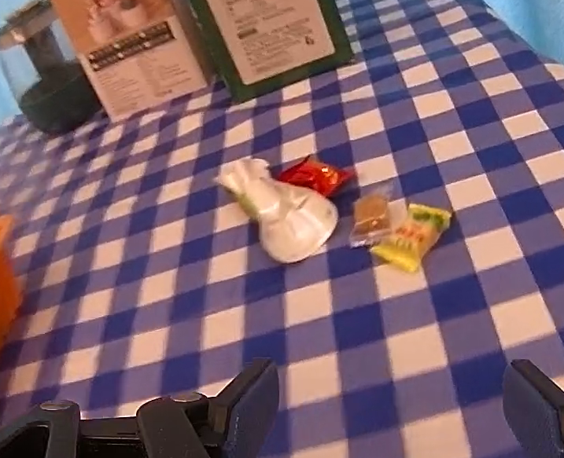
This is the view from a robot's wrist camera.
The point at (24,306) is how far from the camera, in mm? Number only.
461
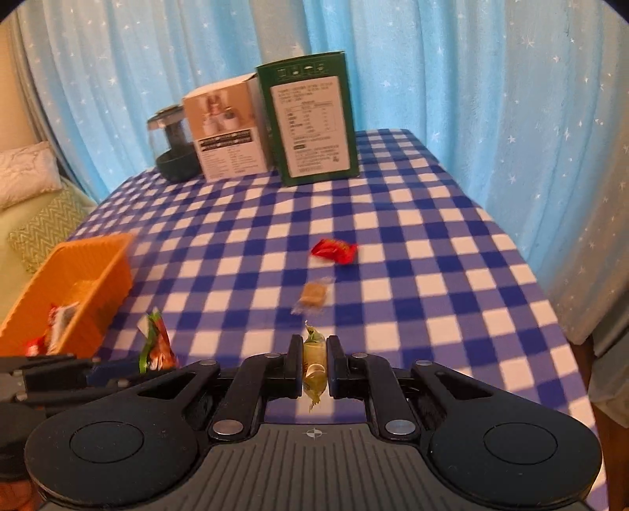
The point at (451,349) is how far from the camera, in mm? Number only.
221
